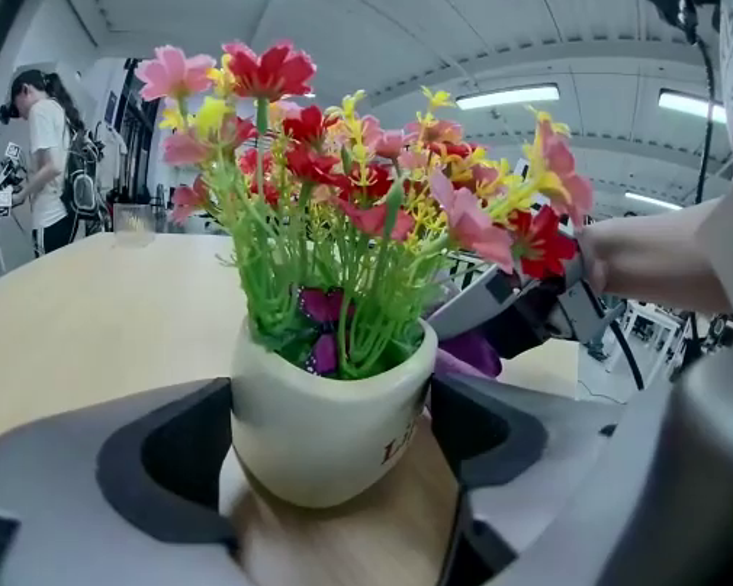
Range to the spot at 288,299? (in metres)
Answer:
0.091 m
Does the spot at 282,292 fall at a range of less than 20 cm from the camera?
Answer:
yes
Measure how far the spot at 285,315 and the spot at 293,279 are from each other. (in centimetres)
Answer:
1.7 cm
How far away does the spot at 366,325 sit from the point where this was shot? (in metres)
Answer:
0.099 m
